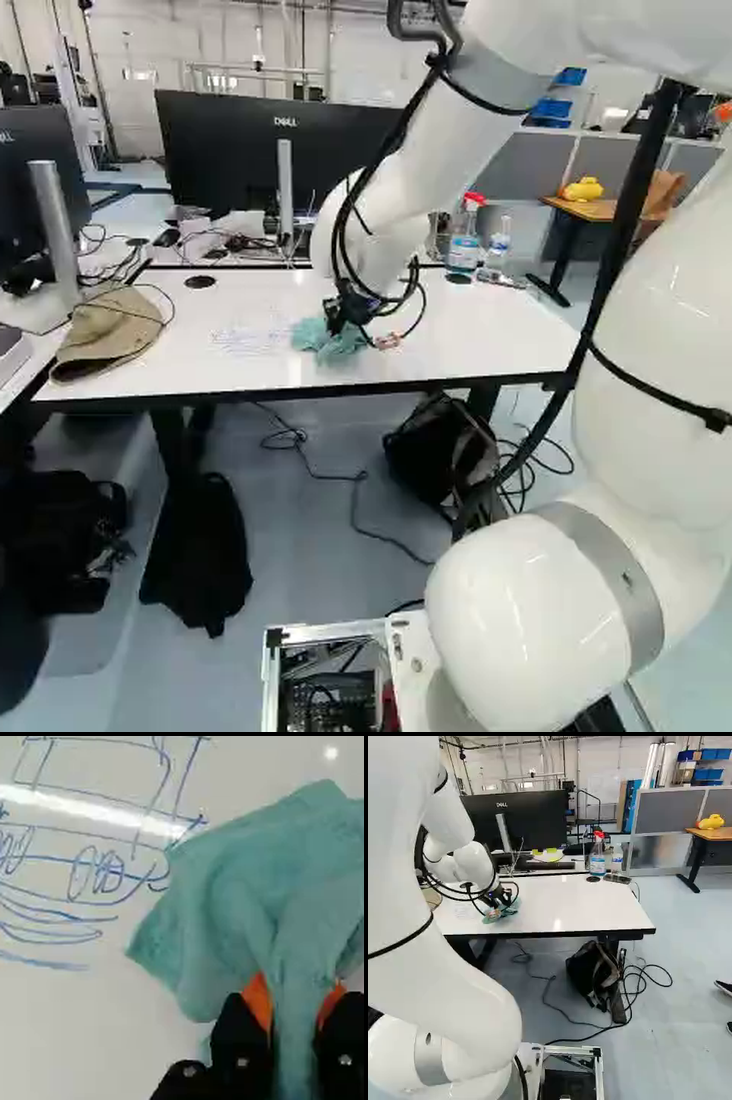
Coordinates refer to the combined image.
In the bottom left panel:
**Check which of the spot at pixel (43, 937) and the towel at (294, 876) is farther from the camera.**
The spot at pixel (43, 937) is more distant.

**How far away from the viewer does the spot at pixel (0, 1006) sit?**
Maybe 273 millimeters.

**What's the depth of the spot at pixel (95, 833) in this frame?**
Estimated at 288 millimeters.

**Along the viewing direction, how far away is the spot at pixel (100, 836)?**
The camera is 286 millimeters from the spot at pixel (100, 836).

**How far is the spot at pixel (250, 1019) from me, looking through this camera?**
The spot at pixel (250, 1019) sits about 119 millimeters away.

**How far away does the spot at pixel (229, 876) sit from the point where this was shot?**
The camera is 159 millimeters from the spot at pixel (229, 876).

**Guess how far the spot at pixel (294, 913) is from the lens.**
It's 130 millimeters away.

